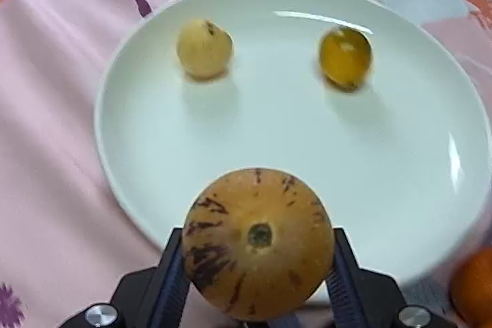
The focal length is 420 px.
Question: Which vertical rule-of-thirds line is the orange-yellow fruit @ (x=345, y=56) nearer to: right or left?
Answer: Right.

Question: Someone named the side of the pale yellow fruit @ (x=203, y=48) that the orange-yellow fruit @ (x=345, y=56) is on and got it wrong. Which side did they name, right or left?
Answer: Left.

